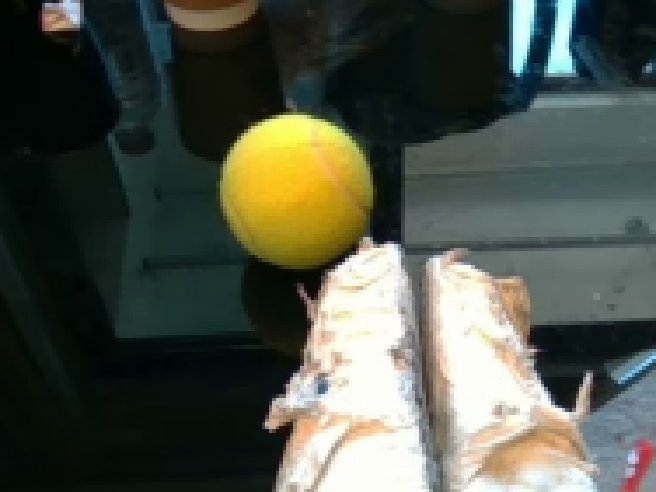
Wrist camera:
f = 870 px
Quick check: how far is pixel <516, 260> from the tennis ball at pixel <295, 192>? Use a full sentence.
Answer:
In the real scene, pixel <516, 260> and the tennis ball at pixel <295, 192> are separated by 111 mm, point to point.
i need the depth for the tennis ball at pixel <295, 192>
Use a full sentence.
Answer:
Looking through the camera, the tennis ball at pixel <295, 192> is about 355 mm away.
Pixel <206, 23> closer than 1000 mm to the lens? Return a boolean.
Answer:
true
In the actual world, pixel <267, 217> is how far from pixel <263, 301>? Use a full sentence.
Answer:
Pixel <267, 217> and pixel <263, 301> are 47 mm apart.
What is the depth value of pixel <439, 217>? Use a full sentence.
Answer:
In this image, the depth of pixel <439, 217> is roughly 421 mm.
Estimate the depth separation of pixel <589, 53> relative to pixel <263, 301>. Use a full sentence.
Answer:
Subtracting the depth of pixel <263, 301> from that of pixel <589, 53> gives 120 mm.
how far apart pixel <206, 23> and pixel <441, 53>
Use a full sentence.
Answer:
The direct distance between pixel <206, 23> and pixel <441, 53> works out to 143 mm.
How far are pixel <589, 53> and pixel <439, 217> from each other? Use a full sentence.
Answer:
Pixel <439, 217> lies at a distance from pixel <589, 53> of about 163 mm.
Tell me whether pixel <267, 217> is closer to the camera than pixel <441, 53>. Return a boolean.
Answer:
true
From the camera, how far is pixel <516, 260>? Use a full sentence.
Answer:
Pixel <516, 260> lies at roughly 397 mm from the camera.
